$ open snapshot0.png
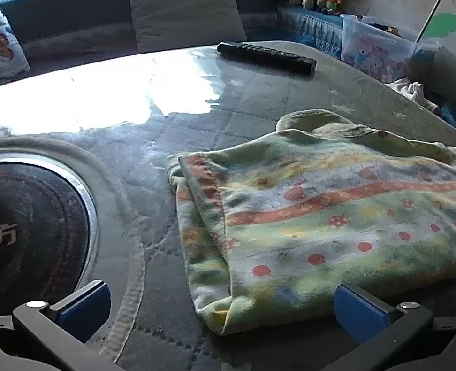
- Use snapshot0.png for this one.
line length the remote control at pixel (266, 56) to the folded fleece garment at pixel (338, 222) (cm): 39.7
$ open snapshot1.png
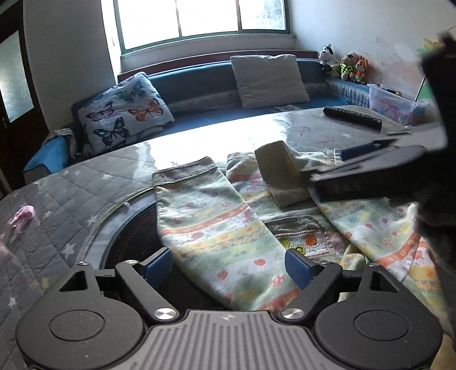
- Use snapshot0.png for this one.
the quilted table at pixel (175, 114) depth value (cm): 38.2
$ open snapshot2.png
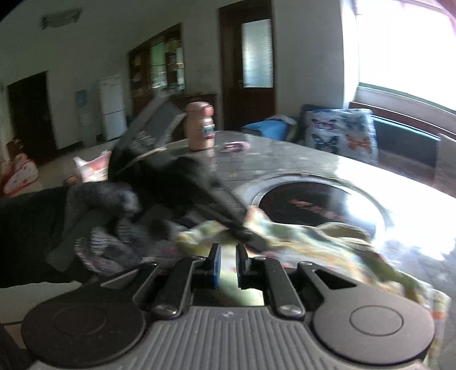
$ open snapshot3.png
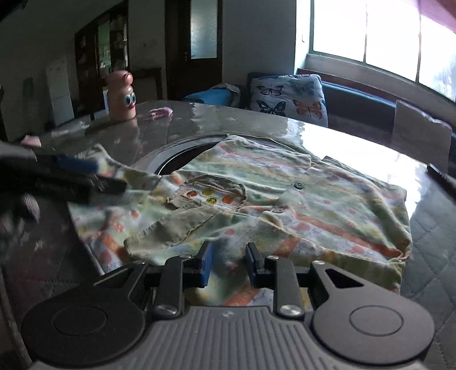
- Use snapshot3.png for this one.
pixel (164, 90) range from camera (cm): 249.1
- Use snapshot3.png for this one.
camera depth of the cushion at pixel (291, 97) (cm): 146.1
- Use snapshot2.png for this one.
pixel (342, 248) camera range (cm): 23.0
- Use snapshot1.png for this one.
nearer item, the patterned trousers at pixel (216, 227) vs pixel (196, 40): patterned trousers at pixel (216, 227)
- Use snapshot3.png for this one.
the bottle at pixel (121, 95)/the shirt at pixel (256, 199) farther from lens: bottle
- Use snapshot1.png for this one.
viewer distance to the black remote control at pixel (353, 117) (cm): 48.2
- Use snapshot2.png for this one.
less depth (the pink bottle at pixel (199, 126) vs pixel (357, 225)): pixel (357, 225)
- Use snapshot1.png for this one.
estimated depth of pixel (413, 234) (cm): 16.9
